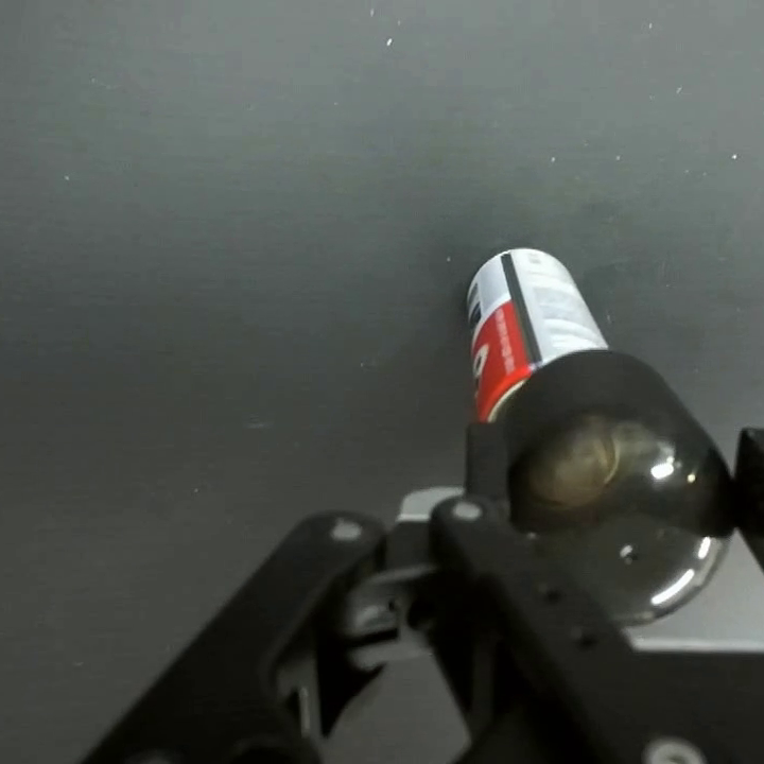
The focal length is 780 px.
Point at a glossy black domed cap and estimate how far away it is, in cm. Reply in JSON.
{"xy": [619, 475], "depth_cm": 16.2}
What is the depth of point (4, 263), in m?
0.36
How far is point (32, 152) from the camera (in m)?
0.34
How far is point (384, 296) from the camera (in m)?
0.37
